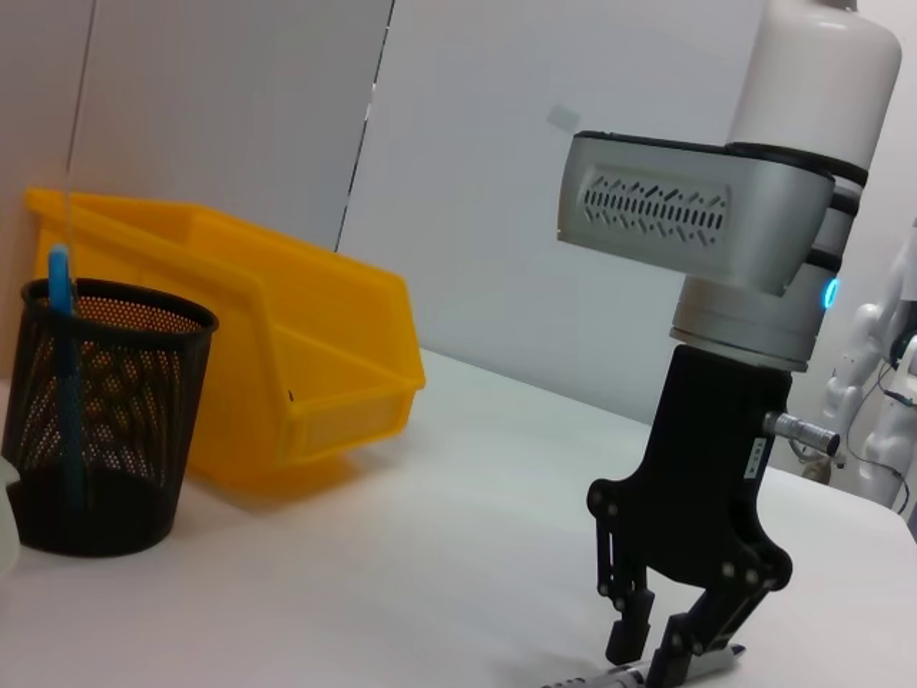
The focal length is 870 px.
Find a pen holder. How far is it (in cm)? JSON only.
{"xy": [101, 416], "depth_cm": 36.9}
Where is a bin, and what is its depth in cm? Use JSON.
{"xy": [331, 360], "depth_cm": 57.1}
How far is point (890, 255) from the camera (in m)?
2.271
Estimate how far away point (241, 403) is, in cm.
45.5
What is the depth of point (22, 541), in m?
0.373
